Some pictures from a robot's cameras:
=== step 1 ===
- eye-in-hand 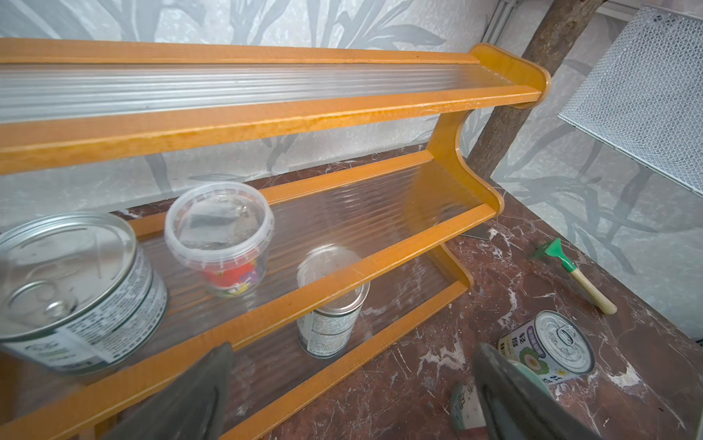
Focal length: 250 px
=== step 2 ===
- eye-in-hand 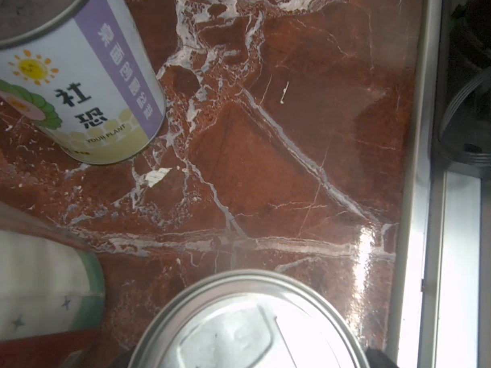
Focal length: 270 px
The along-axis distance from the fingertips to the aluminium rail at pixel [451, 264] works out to 2.4 in.
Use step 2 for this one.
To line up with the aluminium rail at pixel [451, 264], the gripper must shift right.
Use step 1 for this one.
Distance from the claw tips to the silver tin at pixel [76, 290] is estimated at 6.0 in.
